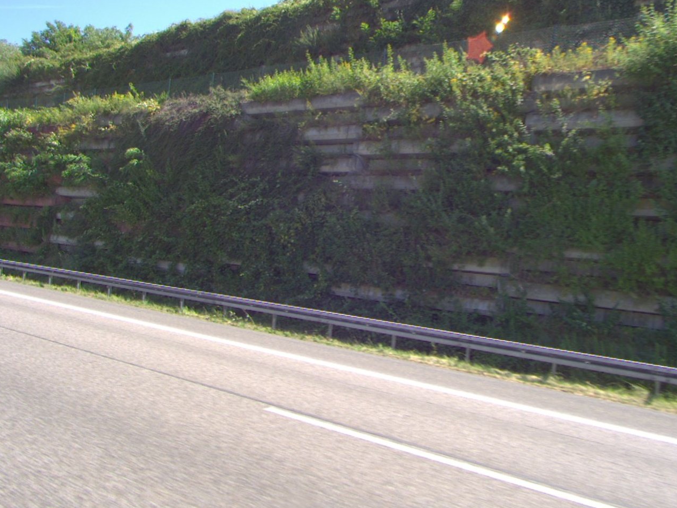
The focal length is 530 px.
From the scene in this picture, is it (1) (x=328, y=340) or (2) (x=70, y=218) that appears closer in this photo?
(1) (x=328, y=340)

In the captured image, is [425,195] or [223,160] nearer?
[425,195]

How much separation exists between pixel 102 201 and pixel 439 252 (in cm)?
1736

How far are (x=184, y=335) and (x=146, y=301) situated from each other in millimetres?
7606

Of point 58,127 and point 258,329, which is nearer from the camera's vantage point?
point 258,329

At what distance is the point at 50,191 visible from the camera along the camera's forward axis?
30.2m

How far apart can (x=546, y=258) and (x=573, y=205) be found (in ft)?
5.05

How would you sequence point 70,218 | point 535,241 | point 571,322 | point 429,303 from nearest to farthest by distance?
point 571,322
point 535,241
point 429,303
point 70,218

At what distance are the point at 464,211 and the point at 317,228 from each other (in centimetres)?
531

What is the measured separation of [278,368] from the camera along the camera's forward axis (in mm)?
9128

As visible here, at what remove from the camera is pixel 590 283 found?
14.2 m

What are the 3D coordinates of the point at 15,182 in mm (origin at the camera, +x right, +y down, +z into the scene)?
(-17520, -3669, 29038)

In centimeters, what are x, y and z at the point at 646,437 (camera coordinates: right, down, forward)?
(456, 261, 760)

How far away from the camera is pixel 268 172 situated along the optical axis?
21.0 m

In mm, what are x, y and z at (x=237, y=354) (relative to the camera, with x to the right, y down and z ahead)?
(-1958, 1882, 10173)

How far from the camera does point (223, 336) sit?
12.8 meters

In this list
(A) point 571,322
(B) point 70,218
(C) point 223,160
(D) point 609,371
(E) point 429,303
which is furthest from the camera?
(B) point 70,218

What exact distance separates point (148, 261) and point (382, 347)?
1279 cm

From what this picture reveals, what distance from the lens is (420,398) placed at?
7921mm

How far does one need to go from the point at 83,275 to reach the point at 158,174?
5.96 metres

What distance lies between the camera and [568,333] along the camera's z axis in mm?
13892

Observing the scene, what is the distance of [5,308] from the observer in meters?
12.8

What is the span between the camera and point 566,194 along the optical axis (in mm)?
14822
